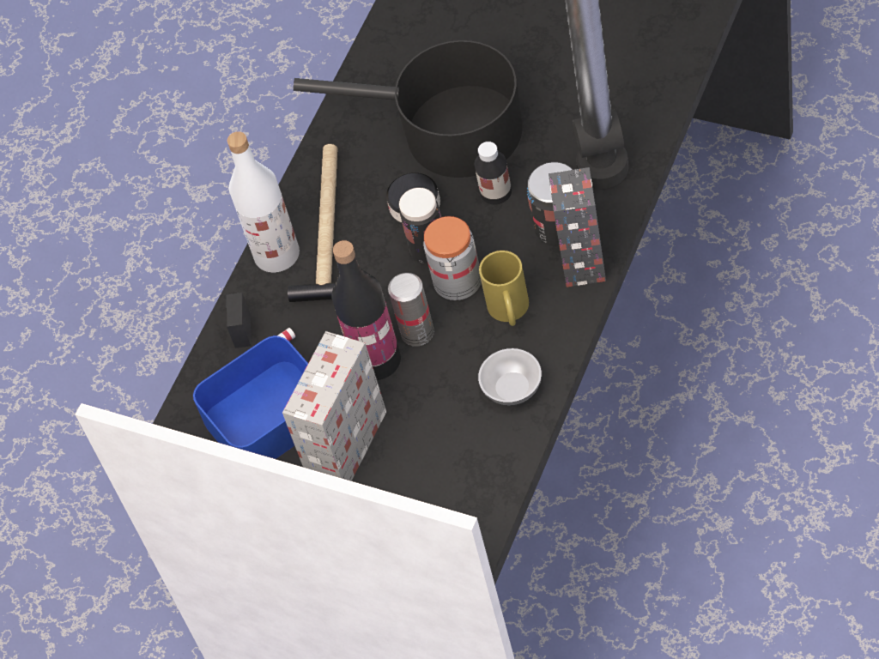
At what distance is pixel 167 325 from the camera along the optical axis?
4.481 metres

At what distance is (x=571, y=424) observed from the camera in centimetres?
422.3

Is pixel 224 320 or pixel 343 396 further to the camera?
pixel 224 320

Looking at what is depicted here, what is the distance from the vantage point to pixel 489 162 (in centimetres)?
361.1

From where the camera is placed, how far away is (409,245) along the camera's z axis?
3.622 m

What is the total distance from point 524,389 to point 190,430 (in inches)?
20.61

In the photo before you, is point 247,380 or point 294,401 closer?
point 294,401

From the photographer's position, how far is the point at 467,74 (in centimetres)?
380.3

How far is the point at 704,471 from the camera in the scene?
13.542 ft

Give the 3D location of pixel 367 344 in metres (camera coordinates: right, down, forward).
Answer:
(-0.109, 0.023, 3.446)

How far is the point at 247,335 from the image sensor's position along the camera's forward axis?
358.0cm

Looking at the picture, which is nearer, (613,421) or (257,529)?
(257,529)

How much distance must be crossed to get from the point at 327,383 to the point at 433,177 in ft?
1.858

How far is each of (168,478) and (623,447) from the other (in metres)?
1.090

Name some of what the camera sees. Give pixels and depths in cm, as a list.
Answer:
- bottle [492, 174]: 362.1 cm

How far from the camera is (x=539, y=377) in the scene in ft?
11.312

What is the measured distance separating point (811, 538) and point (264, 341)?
1.119 meters

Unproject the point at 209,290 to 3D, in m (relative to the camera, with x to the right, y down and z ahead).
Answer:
(-0.458, -0.078, 4.514)
